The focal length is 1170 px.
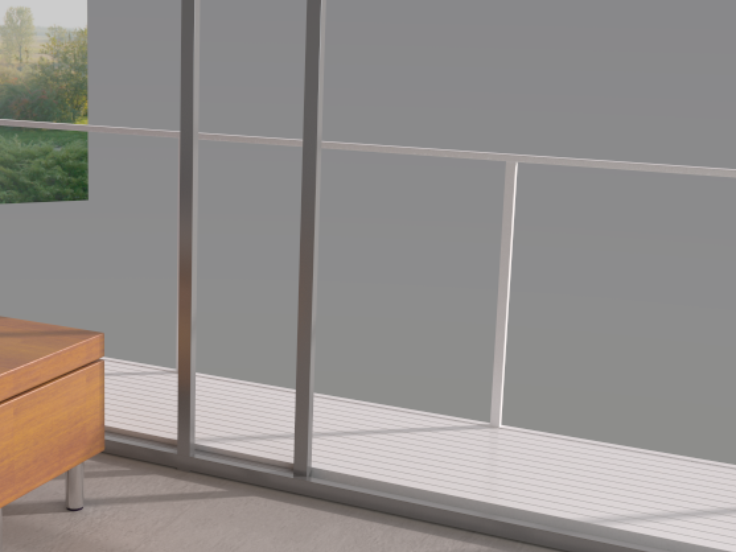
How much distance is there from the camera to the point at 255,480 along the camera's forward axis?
3.91 metres

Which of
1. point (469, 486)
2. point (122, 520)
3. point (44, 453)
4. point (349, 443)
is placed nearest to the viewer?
point (44, 453)

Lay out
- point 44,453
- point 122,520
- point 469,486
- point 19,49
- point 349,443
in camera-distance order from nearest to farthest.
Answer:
point 44,453, point 122,520, point 469,486, point 349,443, point 19,49

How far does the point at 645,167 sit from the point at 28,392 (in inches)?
84.8

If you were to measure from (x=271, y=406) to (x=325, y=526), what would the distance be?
935 millimetres

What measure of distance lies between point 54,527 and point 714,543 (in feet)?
6.37

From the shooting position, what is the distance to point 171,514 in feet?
12.0

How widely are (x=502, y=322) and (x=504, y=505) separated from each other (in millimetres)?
823

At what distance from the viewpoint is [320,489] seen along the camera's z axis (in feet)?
12.6

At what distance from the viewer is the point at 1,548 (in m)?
3.29

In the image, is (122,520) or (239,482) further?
(239,482)

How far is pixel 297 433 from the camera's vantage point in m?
3.86

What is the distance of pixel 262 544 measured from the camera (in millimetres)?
3492

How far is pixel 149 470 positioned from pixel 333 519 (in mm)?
714

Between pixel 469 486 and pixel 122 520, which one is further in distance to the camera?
pixel 469 486

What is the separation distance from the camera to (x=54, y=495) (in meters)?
3.75

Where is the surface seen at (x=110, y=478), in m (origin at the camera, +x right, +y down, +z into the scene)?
(-0.87, 0.69, 3.91)

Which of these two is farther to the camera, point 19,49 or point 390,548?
point 19,49

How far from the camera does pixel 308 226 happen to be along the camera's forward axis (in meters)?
3.71

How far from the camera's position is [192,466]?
13.1 feet

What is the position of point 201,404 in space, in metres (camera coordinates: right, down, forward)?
(-0.64, 0.50, 4.48)

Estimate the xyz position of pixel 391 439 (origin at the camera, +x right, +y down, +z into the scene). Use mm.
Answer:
(81, 581, 4221)

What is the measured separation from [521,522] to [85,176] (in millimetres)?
22133
